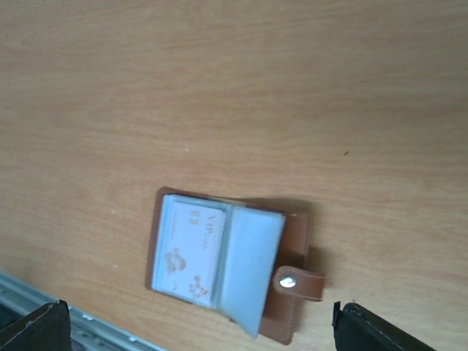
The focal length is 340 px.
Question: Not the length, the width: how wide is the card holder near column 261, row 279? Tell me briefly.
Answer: Probably around 10.3 centimetres.

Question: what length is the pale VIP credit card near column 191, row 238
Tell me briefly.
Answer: 8.6 centimetres.

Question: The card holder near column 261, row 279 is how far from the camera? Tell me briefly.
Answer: Approximately 25.1 centimetres.

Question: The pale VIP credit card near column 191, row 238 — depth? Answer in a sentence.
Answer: I'd say 31.0 centimetres.

